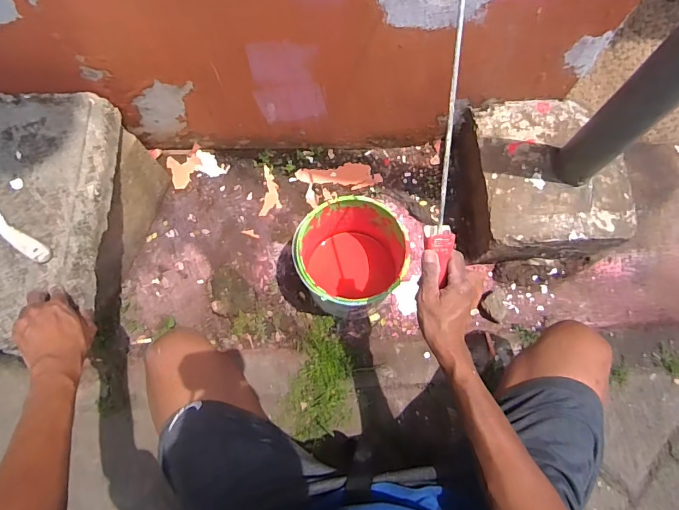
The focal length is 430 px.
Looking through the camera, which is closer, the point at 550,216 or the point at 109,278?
the point at 550,216

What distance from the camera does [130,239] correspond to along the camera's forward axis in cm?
84.9

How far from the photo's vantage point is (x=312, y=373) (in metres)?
0.799

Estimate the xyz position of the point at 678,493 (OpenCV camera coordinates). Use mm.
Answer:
(608, 427, 752)

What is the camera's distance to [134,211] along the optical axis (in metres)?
0.835

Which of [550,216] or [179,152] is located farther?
[179,152]

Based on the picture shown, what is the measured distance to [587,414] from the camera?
0.533 m

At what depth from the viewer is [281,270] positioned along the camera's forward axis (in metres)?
0.889

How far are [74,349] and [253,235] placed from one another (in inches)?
17.14

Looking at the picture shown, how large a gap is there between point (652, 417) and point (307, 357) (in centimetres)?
65.8

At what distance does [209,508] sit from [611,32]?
34.54 inches

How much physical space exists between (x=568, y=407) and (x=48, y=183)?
31.34 inches

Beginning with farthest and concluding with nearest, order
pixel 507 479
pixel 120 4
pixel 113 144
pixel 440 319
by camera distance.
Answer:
pixel 113 144
pixel 120 4
pixel 440 319
pixel 507 479

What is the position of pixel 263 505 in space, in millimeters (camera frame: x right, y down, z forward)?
(-90, 295, 508)

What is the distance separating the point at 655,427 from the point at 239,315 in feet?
2.667

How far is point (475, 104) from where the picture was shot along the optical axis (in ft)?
2.665

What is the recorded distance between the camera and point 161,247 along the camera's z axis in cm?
90.3

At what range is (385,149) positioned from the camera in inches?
37.50

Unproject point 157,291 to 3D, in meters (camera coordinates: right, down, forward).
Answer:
(-0.365, 0.073, 0.873)

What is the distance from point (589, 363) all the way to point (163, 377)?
57.4cm

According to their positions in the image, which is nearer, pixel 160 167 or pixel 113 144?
pixel 113 144

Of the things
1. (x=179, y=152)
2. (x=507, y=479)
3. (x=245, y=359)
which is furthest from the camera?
(x=179, y=152)

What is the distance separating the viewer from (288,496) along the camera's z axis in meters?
0.516
